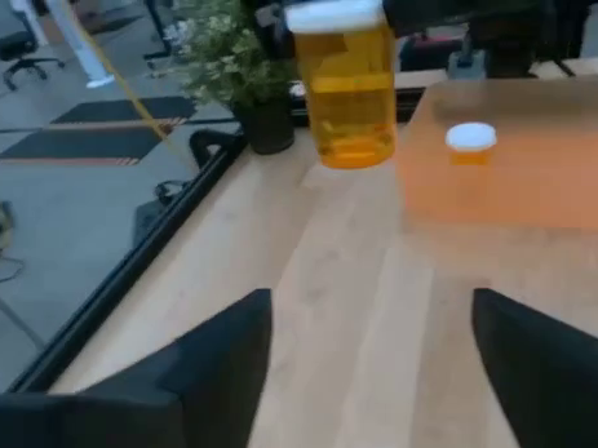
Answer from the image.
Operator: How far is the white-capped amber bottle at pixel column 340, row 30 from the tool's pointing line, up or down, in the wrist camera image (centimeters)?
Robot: up 7.5
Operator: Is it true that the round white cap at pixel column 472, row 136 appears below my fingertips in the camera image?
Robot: no
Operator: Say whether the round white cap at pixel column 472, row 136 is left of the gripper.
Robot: no
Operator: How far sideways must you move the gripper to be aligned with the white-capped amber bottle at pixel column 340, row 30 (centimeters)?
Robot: left 0.9
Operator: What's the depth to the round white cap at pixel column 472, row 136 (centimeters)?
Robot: 39.6
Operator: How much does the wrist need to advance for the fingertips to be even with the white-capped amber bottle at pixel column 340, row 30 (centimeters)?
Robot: 7.8
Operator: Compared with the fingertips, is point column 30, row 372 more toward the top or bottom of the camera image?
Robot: bottom
